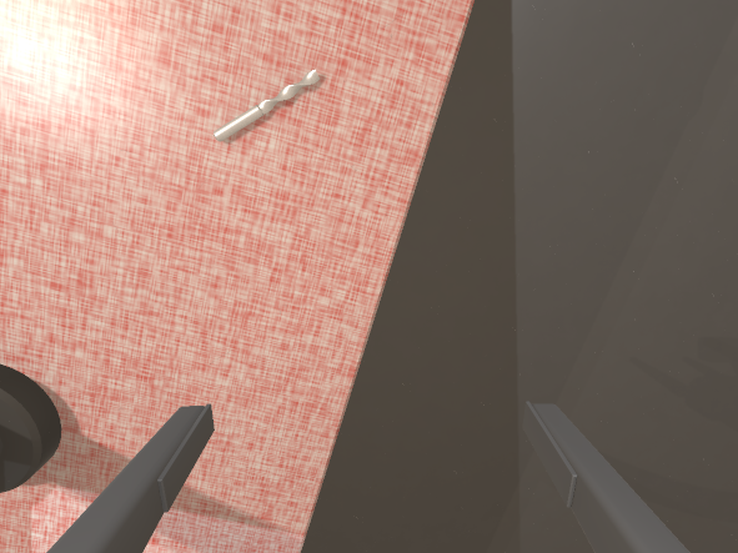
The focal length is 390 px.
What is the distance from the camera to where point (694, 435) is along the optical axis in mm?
1007

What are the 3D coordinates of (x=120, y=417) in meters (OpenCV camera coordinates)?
(-0.169, 0.096, 0.274)

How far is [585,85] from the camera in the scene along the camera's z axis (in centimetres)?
77.5

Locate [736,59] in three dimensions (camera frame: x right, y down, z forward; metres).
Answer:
(0.736, -0.436, 0.762)

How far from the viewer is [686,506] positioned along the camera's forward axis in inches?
42.18

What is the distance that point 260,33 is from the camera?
20.9 cm

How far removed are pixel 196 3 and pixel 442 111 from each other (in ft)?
2.163

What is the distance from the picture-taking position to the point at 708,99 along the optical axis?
78.3 centimetres

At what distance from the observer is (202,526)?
0.301 metres

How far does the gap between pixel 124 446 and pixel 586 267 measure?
90.7 centimetres

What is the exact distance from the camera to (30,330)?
25.6 centimetres

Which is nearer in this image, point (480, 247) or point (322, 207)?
point (322, 207)

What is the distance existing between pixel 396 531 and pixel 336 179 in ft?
3.756

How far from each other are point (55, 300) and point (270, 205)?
149mm

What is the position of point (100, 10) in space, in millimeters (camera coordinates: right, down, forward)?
(-139, -139, 206)

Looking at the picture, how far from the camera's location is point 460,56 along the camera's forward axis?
2.496 ft

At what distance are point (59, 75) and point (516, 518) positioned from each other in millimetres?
1292

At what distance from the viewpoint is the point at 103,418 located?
27.4 centimetres

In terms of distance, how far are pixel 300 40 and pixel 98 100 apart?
4.57 inches
